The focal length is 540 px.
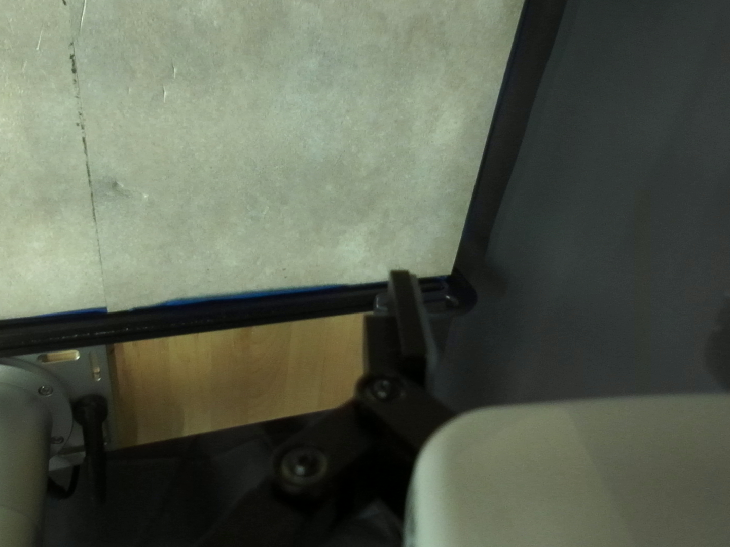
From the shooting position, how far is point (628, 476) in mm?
71

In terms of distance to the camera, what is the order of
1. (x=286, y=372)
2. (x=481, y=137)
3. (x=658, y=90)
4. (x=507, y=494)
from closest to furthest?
(x=507, y=494) → (x=658, y=90) → (x=481, y=137) → (x=286, y=372)

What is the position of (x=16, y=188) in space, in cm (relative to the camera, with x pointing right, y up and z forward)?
(-22.2, 5.4, 33.5)

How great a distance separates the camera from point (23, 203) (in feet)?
1.119

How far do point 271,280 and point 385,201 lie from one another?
115 millimetres

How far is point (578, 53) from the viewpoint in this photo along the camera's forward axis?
0.425m

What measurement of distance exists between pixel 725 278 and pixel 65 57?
426 mm

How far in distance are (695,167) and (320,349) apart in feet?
1.089

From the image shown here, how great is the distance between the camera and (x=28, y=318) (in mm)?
383

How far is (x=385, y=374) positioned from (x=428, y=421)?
0.65 inches

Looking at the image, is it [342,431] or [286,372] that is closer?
[342,431]

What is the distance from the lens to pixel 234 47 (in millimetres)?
342

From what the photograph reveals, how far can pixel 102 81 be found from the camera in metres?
0.322

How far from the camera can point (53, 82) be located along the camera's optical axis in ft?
1.027

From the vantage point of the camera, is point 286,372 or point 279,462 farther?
point 286,372

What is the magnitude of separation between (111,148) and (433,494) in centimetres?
34.2

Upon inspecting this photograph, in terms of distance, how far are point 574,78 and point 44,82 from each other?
375 mm

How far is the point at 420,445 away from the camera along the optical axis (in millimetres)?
90

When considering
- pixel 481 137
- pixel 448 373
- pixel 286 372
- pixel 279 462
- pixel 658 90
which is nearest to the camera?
pixel 279 462

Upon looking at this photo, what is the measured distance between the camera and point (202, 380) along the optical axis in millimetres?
480

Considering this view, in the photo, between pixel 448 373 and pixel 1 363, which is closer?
pixel 1 363

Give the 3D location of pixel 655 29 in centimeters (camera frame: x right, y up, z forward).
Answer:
(19.5, 16.5, 37.4)

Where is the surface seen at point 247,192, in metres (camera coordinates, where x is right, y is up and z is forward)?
(-0.087, 0.060, 0.399)
